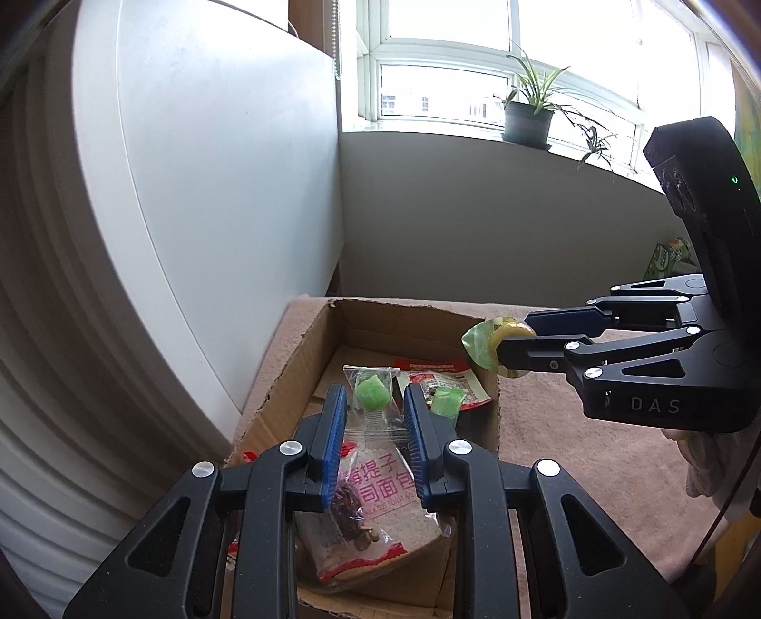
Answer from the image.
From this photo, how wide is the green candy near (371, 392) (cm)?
1.3 cm or so.
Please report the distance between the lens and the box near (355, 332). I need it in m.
The camera is 0.318 m from the box near (355, 332).
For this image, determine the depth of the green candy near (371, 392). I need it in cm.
11.7 cm.
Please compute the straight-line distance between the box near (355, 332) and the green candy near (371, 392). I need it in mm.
About 203 mm, straight-line.
